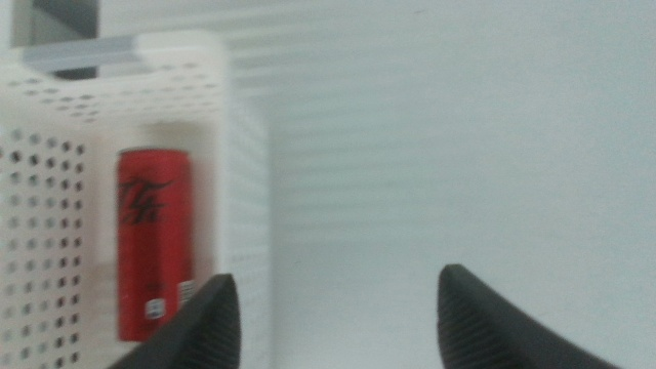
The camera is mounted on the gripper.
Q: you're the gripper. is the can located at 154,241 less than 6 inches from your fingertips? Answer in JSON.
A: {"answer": false}
